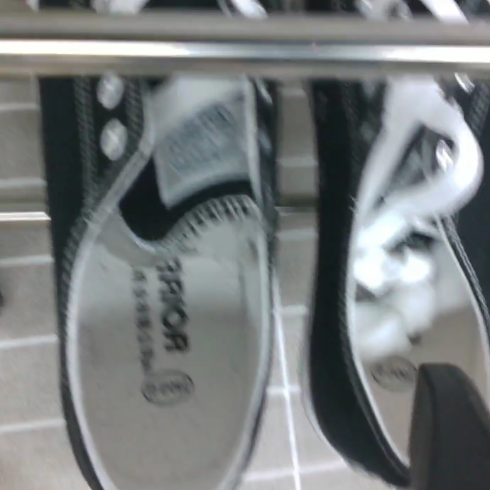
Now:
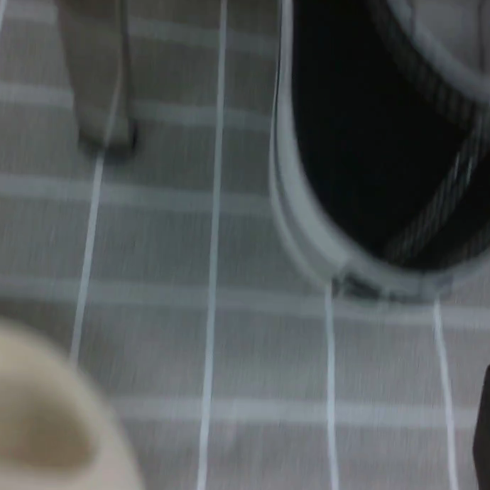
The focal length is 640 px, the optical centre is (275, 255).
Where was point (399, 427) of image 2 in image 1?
out of view
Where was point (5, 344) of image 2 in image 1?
out of view
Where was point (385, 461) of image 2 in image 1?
out of view
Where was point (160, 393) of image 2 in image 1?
out of view
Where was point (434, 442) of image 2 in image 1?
out of view
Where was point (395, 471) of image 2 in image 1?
out of view
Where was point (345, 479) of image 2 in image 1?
out of view
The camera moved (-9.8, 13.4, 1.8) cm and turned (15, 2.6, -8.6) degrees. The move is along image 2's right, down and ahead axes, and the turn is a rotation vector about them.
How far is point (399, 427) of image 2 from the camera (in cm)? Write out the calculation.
In image 1: out of view, so can't triangulate
Depth ≈ 24.7 cm
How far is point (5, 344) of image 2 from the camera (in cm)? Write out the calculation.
In image 1: out of view, so can't triangulate
Depth ≈ 19.8 cm
